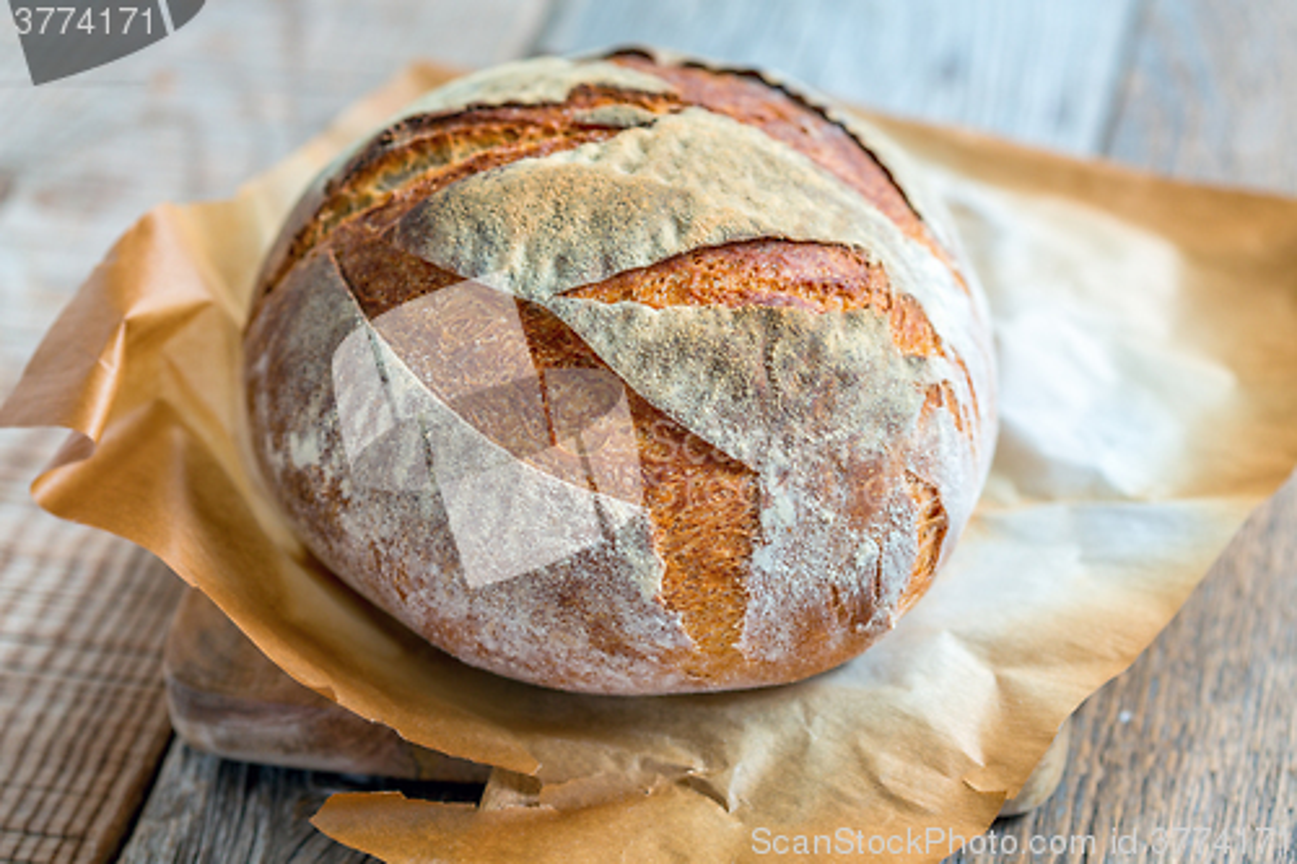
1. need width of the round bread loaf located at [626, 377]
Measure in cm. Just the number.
21.4
